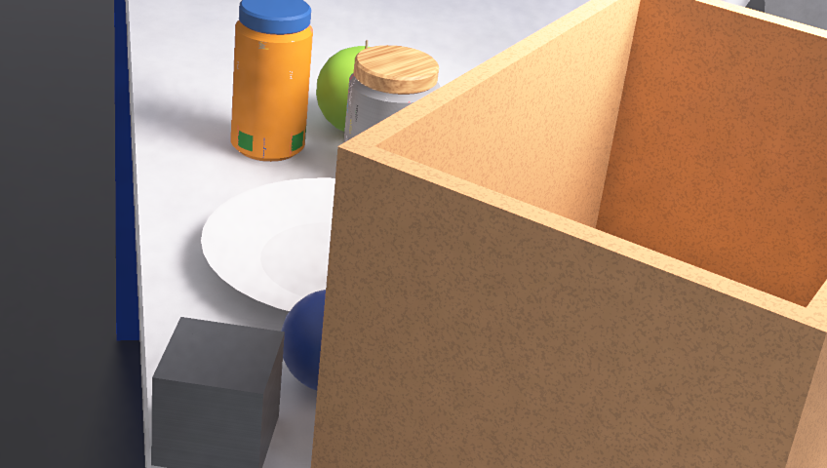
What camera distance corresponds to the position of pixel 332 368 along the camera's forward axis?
0.77 meters

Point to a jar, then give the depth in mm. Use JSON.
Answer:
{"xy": [271, 78], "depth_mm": 1113}

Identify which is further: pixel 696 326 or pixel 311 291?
pixel 311 291

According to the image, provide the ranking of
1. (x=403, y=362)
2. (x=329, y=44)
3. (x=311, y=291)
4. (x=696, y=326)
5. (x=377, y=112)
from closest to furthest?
(x=696, y=326) < (x=403, y=362) < (x=311, y=291) < (x=377, y=112) < (x=329, y=44)

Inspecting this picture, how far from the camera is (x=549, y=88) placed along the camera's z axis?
2.922ft

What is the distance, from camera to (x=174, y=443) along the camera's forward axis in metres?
0.80

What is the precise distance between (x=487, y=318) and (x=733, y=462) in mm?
140

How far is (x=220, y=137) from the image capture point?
118.7cm

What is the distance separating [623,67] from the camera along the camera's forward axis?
1.00 metres

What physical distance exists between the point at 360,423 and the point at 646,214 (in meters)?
0.37

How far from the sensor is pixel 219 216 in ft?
3.38

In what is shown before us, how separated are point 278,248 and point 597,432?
40.5cm

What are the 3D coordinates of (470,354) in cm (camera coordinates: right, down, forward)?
(3.0, 6.3, 70.9)

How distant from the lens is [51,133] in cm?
276.7

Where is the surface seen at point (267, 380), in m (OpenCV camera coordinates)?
(-0.084, 0.084, 0.783)

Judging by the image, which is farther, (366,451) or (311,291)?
(311,291)

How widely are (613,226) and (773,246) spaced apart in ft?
0.42

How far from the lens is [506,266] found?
67.5 centimetres
